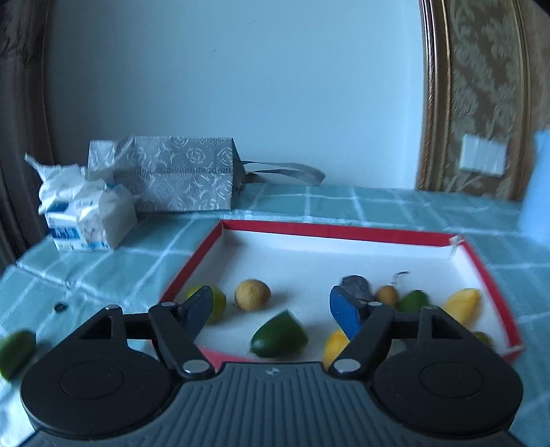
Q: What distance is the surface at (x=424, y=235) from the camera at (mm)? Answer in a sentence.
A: The camera sees the surface at (x=424, y=235) at a depth of 287 millimeters.
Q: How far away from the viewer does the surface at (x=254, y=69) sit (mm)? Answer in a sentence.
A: The picture puts the surface at (x=254, y=69) at a depth of 570 millimeters.
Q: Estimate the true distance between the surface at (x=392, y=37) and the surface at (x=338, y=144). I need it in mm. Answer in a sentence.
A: The real-world distance between the surface at (x=392, y=37) and the surface at (x=338, y=144) is approximately 344 millimeters.
